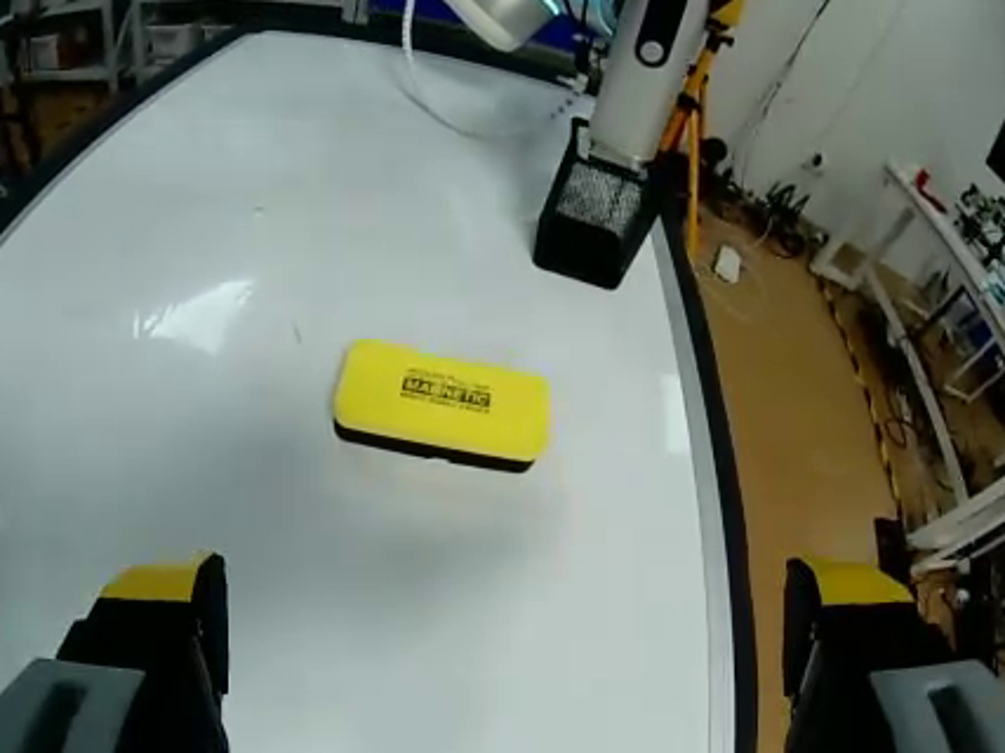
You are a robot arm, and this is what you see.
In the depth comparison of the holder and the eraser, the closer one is the eraser.
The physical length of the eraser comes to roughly 11.5 centimeters.
